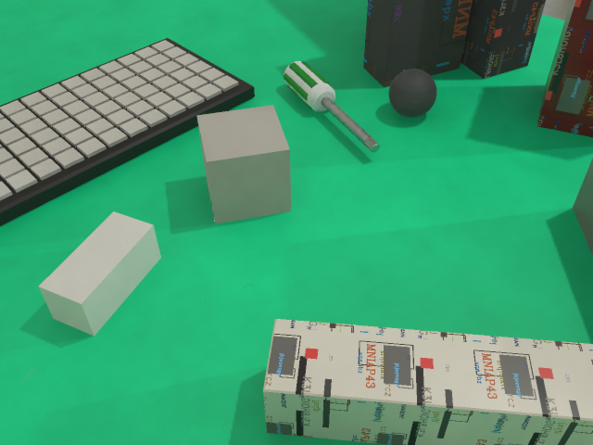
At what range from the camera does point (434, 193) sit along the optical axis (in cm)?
44.7

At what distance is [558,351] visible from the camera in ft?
0.975

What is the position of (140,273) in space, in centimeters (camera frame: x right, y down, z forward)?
(-9.9, 3.2, 38.5)

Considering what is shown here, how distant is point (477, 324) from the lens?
14.20 inches

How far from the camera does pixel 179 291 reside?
1.254ft

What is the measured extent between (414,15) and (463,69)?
89 mm

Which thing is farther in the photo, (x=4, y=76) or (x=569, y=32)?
(x=4, y=76)

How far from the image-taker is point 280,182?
1.359 feet

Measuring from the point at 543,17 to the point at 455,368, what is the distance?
50.2 cm

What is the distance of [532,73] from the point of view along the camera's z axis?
0.569 metres

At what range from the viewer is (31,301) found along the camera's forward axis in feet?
1.240

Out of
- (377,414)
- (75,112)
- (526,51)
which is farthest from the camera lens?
(526,51)

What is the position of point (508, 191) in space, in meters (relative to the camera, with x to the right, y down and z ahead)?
(0.156, -0.023, 0.448)

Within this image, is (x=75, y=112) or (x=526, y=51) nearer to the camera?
(x=75, y=112)

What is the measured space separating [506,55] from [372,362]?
375mm

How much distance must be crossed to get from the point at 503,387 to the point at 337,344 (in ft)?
0.263

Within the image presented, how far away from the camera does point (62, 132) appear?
18.93 inches
